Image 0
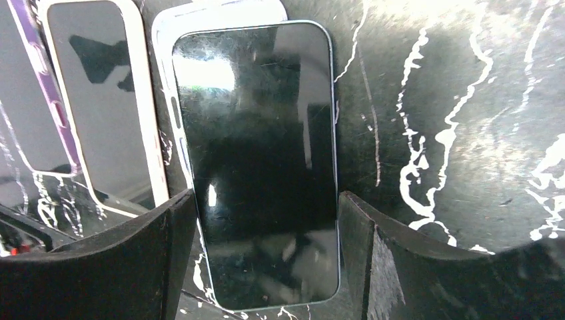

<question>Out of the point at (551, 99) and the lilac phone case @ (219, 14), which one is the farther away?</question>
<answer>The lilac phone case @ (219, 14).</answer>
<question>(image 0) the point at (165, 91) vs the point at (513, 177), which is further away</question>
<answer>The point at (165, 91).</answer>
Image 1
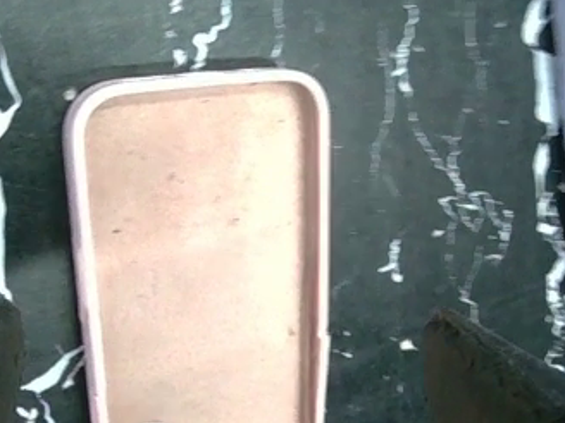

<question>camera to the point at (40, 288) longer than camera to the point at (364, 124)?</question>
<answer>No.</answer>
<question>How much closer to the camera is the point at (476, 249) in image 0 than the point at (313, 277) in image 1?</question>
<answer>9.9 cm.</answer>
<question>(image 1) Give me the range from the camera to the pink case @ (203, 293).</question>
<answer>22.7 cm.</answer>
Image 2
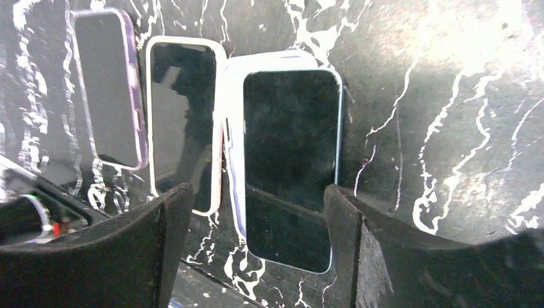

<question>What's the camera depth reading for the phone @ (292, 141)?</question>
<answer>19.6 cm.</answer>
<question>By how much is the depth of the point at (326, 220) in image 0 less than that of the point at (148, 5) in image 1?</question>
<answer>4.8 cm.</answer>
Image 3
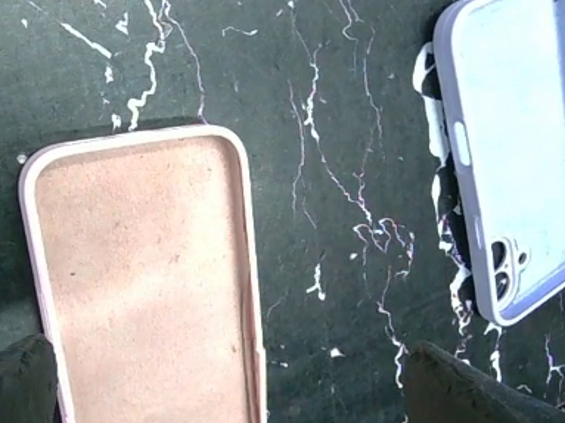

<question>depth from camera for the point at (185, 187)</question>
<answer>21.9 cm.</answer>
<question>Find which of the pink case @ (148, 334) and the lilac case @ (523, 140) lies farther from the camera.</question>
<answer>The lilac case.</answer>
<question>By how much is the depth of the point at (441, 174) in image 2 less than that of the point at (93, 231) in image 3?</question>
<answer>2.9 cm.</answer>
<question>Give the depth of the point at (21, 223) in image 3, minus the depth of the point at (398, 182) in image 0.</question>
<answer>5.1 cm.</answer>
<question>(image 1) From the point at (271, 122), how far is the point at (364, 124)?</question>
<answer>3.4 cm.</answer>
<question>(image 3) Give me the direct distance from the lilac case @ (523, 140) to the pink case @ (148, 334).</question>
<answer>18.9 cm.</answer>
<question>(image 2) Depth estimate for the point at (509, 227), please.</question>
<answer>16.7 cm.</answer>
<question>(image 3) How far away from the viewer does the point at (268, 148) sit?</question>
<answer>23.5 cm.</answer>
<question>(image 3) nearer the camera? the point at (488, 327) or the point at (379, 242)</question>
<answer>The point at (379, 242).</answer>
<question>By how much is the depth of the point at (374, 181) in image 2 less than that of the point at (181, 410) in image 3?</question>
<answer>4.0 cm.</answer>
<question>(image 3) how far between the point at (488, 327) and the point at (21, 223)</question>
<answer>23.0 cm.</answer>
